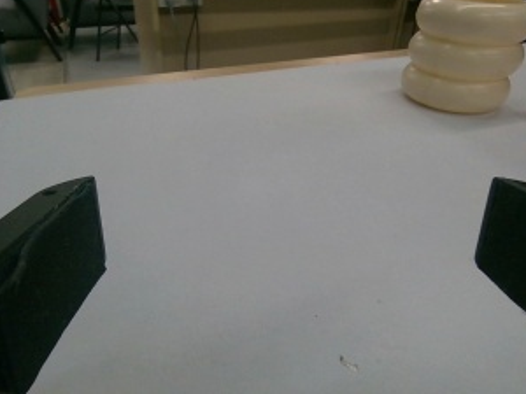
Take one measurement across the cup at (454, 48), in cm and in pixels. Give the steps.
Actual size ≈ 10.1 cm
Edges: (412, 38), (521, 64)
Size in pixels = sqrt((521 - 412)^2 + (64 - 38)^2) = 112 px
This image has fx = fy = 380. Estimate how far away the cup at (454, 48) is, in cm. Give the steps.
Depth = focal length * actual size / size in pixels = 380 * 10.1 / 112 = 34.3 cm
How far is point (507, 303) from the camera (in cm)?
17.8
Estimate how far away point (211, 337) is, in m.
0.159
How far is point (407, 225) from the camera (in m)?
0.227
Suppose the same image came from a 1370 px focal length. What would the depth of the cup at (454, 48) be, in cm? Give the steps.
Depth = focal length * actual size / size in pixels = 1370 * 10.1 / 112 = 123.5 cm
